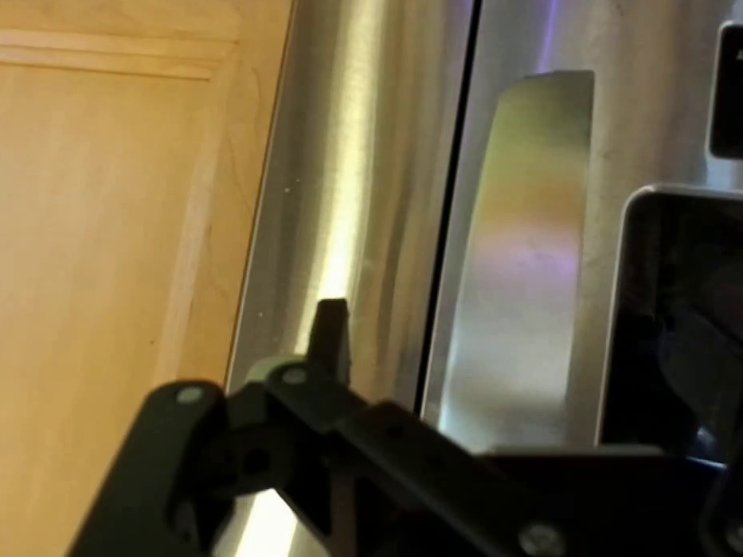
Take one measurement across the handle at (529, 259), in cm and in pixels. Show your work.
Real size ≈ 3.6 cm
Edge pixels: (463, 254), (580, 264)
Apparent size = √((580 - 463)² + (264 - 254)²) = 117 px
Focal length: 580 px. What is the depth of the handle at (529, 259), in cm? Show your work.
Depth = focal length × real size / apparent size = 580 × 3.6 / 117 = 17.8 cm
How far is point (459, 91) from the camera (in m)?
0.218
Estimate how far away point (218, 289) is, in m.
0.312
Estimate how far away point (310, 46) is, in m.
0.236
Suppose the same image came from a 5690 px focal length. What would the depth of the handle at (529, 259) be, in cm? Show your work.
Depth = focal length × real size / apparent size = 5690 × 3.6 / 117 = 175.1 cm
